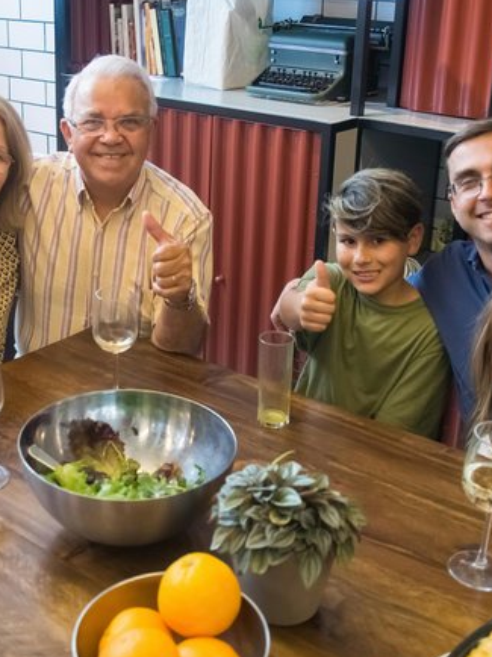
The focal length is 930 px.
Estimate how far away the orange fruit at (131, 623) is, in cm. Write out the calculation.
Edges: (100, 639), (172, 635)
True size ≈ 7.8 cm
Size in the image = √((172 − 100)² + (639 − 635)²) = 72 px
Distance from the camera = focal length × true size ÷ size in the image = 930 × 7.8 ÷ 72 = 100.8 cm
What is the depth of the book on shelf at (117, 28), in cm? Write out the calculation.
Edges: (115, 3), (118, 54)
True size ≈ 18.9 cm
Size in the image = √((118 − 115)² + (54 − 3)²) = 51 px
Distance from the camera = focal length × true size ÷ size in the image = 930 × 18.9 ÷ 51 = 344.6 cm
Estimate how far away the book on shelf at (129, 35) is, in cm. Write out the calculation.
Edges: (127, 3), (129, 58)
True size ≈ 20.3 cm
Size in the image = √((129 − 127)² + (58 − 3)²) = 55 px
Distance from the camera = focal length × true size ÷ size in the image = 930 × 20.3 ÷ 55 = 343.3 cm
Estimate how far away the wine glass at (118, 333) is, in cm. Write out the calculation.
Edges: (115, 289), (115, 388)
True size ≈ 17.3 cm
Size in the image = 388 − 289 = 99 px
Distance from the camera = focal length × true size ÷ size in the image = 930 × 17.3 ÷ 99 = 162.5 cm
